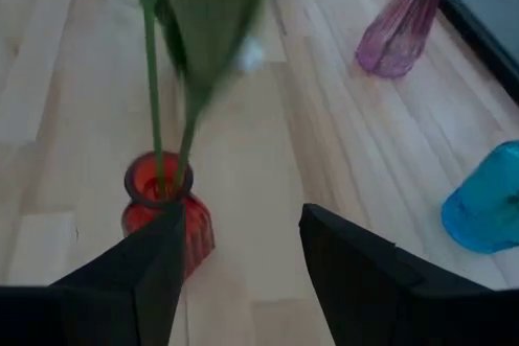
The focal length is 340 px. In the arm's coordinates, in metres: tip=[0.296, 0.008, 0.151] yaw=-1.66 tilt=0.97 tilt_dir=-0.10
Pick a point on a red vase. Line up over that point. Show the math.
Red vase: pixel (150, 203)
Going straight down, the gripper lands at: (224, 316)
Gap right in the picture ≈ -0.044 m
Gap up in the picture ≈ 0.039 m
Picture right, in the arm's axes = (cos(yaw), sin(yaw)) = (cos(-1.66), sin(-1.66)) = (-0.089, -0.996)
Picture up, in the arm's axes = (-sin(yaw), cos(yaw)) = (0.996, -0.089)
Move = gap right × picture right + gap up × picture up = -0.044 × (-0.089, -0.996) + 0.039 × (0.996, -0.089) = (0.043, 0.040) m
New position = tip + move = (0.296, 0.008) + (0.043, 0.040) = (0.339, 0.048) m
Distance to move = √(0.043² + 0.040²) = 0.059 m
Lined up before moving (within 0.02 m)? 0.059 ≥ 0.02, so no
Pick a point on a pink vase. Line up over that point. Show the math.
Pink vase: pixel (391, 46)
Going straight down, the gripper lands at: (224, 316)
Gap right in the picture ≈ 0.190 m
Gap up in the picture ≈ 0.272 m
Picture right, in the arm's axes = (cos(yaw), sin(yaw)) = (cos(-1.66), sin(-1.66)) = (-0.089, -0.996)
Picture up, in the arm's axes = (-sin(yaw), cos(yaw)) = (0.996, -0.089)
Move = gap right × picture right + gap up × picture up = 0.190 × (-0.089, -0.996) + 0.272 × (0.996, -0.089) = (0.254, -0.213) m
New position = tip + move = (0.296, 0.008) + (0.254, -0.213) = (0.550, -0.205) m
Distance to move = √(0.254² + (-0.213)²) = 0.331 m
Lined up before moving (within 0.02 m)? 0.331 ≥ 0.02, so no
